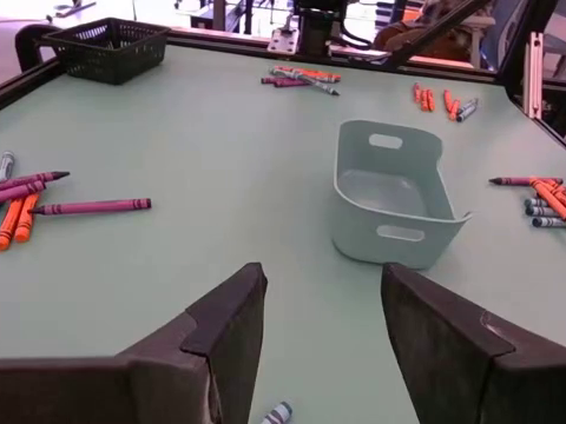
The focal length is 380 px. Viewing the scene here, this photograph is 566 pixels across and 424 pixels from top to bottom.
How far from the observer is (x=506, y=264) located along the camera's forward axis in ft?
1.052

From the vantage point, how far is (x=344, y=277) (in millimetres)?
289

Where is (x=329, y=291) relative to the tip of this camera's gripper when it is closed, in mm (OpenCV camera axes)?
(22, 38, 167)

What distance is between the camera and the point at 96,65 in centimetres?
52.8

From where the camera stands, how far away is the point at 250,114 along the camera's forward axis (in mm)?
506

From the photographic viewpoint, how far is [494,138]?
0.526 m

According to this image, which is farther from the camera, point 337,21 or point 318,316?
point 337,21

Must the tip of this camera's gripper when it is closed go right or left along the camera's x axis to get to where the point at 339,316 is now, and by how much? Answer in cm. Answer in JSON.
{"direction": "right", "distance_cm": 2.7}

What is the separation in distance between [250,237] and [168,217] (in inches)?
2.87

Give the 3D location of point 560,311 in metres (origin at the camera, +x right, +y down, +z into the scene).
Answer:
(0.211, 0.076, 0.283)

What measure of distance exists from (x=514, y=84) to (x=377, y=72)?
252 mm

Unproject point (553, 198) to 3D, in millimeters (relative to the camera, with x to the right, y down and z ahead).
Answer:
(279, -14, 387)

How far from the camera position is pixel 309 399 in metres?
0.209

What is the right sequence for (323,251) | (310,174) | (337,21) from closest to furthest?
1. (323,251)
2. (310,174)
3. (337,21)

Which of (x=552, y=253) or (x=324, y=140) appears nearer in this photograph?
(x=552, y=253)

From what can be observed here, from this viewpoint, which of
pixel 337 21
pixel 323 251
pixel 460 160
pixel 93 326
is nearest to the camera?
pixel 93 326

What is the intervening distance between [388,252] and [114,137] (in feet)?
1.048

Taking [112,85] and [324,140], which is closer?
[324,140]

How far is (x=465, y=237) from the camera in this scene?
13.57 inches

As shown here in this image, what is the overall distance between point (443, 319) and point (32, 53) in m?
0.689

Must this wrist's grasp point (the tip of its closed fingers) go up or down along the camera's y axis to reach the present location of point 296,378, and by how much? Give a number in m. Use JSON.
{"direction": "down", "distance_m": 0.076}

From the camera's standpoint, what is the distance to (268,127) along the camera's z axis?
1.573 feet

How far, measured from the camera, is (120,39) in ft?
2.076

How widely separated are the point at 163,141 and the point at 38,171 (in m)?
0.125

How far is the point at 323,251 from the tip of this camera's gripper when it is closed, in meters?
0.202

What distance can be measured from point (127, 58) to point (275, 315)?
453 mm

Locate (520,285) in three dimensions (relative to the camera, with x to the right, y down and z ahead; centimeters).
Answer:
(19.2, 5.9, 30.3)
